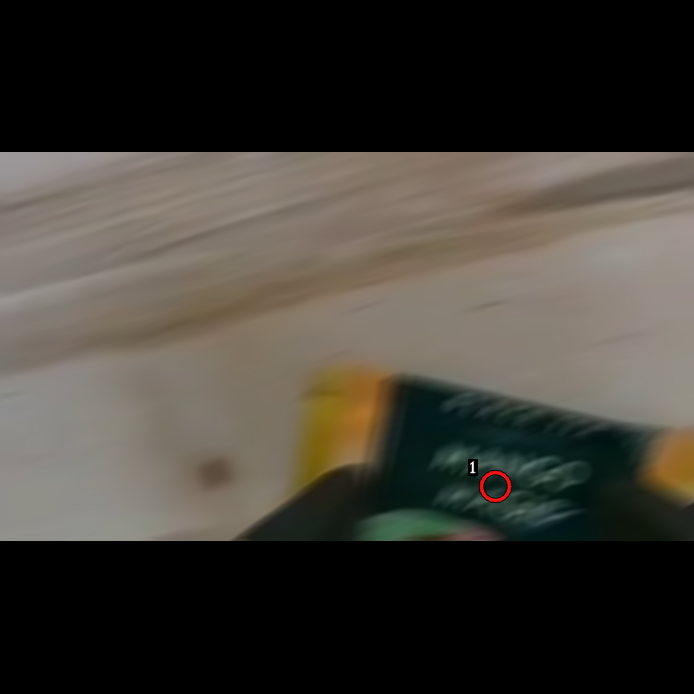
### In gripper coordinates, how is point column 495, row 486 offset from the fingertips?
right: 0 millimetres / up: 6 millimetres / back: 6 millimetres

